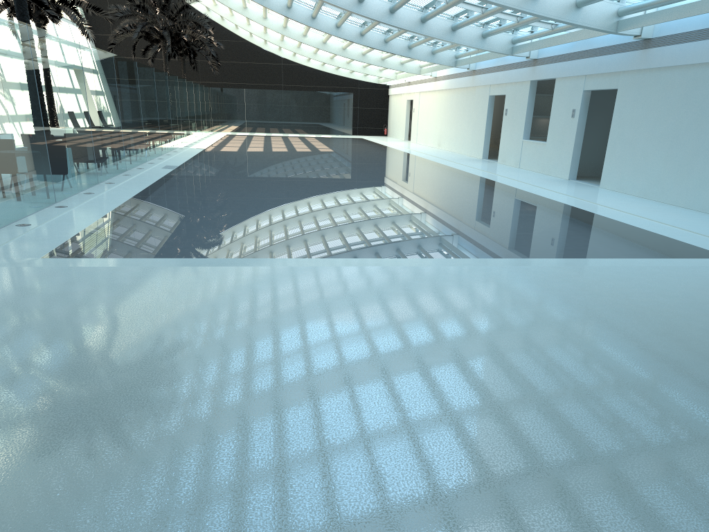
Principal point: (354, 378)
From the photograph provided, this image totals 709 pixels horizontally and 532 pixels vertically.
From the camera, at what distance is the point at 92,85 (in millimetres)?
12526

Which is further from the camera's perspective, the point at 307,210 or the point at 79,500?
the point at 307,210

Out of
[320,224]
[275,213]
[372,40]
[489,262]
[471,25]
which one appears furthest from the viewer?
[372,40]

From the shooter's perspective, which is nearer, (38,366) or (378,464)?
(378,464)

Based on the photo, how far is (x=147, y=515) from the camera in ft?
8.38

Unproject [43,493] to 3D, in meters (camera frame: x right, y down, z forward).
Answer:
(-1.38, 0.51, 2.68)

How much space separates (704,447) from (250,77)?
140 ft

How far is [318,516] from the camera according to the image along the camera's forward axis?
2.58 meters

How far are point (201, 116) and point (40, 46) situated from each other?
83.7 feet

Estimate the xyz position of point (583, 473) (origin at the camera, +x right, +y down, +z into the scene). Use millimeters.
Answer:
(1123, 466, 2961)

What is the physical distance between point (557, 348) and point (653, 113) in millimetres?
11275

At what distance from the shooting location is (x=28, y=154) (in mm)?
9080

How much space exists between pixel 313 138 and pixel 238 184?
24.5 metres

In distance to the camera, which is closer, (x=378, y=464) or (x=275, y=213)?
(x=378, y=464)

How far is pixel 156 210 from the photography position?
1017 cm

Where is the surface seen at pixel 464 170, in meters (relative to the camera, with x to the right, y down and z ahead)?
(3.46, -6.55, 19.05)

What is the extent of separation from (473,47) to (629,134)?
669 centimetres

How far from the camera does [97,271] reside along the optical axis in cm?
621

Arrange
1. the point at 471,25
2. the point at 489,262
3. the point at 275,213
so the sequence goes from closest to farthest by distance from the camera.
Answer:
1. the point at 489,262
2. the point at 275,213
3. the point at 471,25

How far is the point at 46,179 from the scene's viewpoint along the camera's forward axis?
979 cm

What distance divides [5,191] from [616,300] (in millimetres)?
7920

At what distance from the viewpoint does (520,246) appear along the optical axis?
327 inches

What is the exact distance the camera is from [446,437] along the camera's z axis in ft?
10.7
